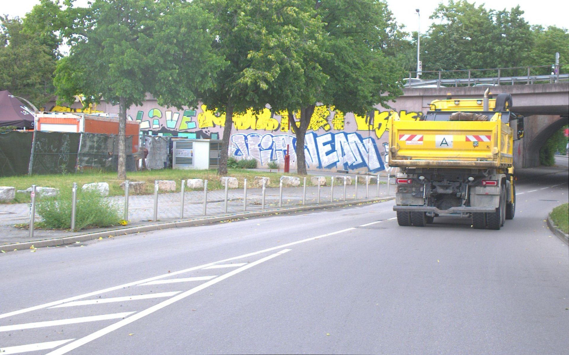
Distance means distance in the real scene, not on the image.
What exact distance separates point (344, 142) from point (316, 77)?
2180cm

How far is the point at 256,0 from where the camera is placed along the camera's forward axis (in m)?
44.8

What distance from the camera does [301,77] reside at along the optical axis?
41.9 metres

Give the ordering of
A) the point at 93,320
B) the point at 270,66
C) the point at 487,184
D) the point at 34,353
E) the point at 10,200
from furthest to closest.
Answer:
1. the point at 270,66
2. the point at 10,200
3. the point at 487,184
4. the point at 93,320
5. the point at 34,353

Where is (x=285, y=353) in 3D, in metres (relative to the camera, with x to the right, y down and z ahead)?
(0.02, 1.42, 8.10)

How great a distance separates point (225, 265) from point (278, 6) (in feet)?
94.7

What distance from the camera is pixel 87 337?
868 cm

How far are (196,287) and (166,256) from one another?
3753mm

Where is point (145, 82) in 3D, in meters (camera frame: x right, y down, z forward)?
(-4.71, -3.14, 34.92)

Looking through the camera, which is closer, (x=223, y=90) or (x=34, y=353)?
(x=34, y=353)

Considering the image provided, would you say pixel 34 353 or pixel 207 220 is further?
pixel 207 220

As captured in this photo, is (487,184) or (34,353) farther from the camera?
(487,184)

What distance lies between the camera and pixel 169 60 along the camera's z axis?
3455cm

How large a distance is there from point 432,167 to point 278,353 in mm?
15344

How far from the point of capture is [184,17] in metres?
35.1

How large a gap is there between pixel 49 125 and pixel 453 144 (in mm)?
27212

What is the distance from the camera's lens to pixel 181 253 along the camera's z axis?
16562mm

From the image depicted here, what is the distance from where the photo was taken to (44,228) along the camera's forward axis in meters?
19.4

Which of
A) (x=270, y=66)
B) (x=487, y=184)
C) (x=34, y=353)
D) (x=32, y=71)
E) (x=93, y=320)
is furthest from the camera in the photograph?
(x=32, y=71)

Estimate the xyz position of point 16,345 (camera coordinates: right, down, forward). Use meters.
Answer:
(-2.13, 1.37, 8.11)

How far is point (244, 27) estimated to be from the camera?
4089 cm

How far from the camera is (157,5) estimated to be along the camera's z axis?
1405 inches

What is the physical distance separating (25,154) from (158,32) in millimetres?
6792
